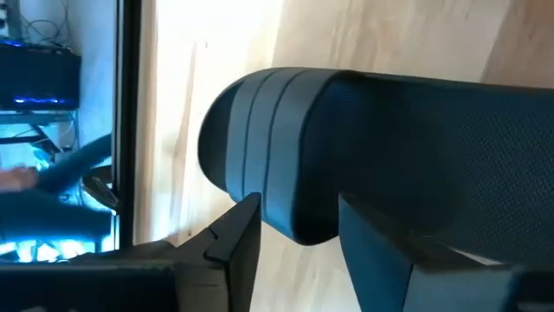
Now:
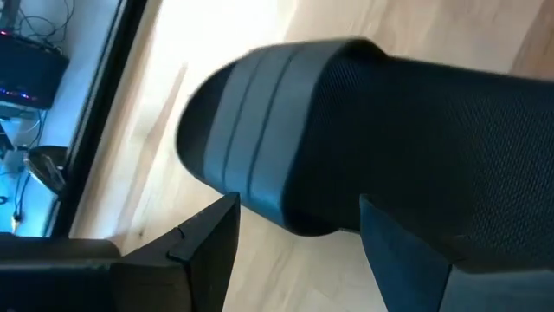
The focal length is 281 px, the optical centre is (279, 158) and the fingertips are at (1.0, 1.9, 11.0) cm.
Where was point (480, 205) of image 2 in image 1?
[468, 206]
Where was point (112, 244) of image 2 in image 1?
[169, 244]
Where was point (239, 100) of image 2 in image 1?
[245, 123]
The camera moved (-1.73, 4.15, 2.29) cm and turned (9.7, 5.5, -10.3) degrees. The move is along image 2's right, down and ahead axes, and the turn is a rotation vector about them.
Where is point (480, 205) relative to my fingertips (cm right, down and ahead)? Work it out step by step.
Same point in image 1: (468, 206)
Lens distortion: small
Without the rotation = (468, 206) rotated by (-9.7, -5.5, 10.3) degrees = (424, 284)
Shift in y = 284 - 205 = 79 px
Pixels from centre = 284 - 158 = 126 px
Depth = (focal length × move down - pixels from centre × move ahead) / shift = (281 × 4.15 - 126 × 2.29) / 79 = (1166.15 - 288.54) / 79 = 877.61 / 79 = 11.1 cm
Right of the camera = (x - centre x) × depth / focal length = (480 - 279) × 11.1 / 281 = 7.9 cm
Down from the camera = (y - centre y) × depth / focal length = (205 - 158) × 11.1 / 281 = 1.9 cm
From the fingertips = (right, down, depth) - fingertips = (7.9, 1.9, 11.1) - (1.0, 1.9, 11.0) = (6.9, 0.0, 0.1) cm
If I closed now, would that point be between the fingertips? no
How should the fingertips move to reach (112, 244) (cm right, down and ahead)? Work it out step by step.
Same point in image 1: (169, 244)
Lens distortion: small
Without the rotation = (169, 244) rotated by (-9.7, -5.5, 10.3) degrees = (108, 278)
Shift in y = 278 - 244 = 34 px
Pixels from centre = 278 - 158 = 120 px
Depth = (focal length × move down - pixels from centre × move ahead) / shift = (281 × 4.15 - 120 × 2.29) / 34 = (1166.15 - 274.8) / 34 = 891.35 / 34 = 26.2 cm
Right of the camera ≈ -15.6 cm
Down from the camera ≈ 8.2 cm
From the fingertips = (right, down, depth) - fingertips = (-15.6, 8.2, 26.2) - (1.0, 1.9, 11.0) = (-16.6, 6.3, 15.2) cm
If I closed now, would that point be between the fingertips? no
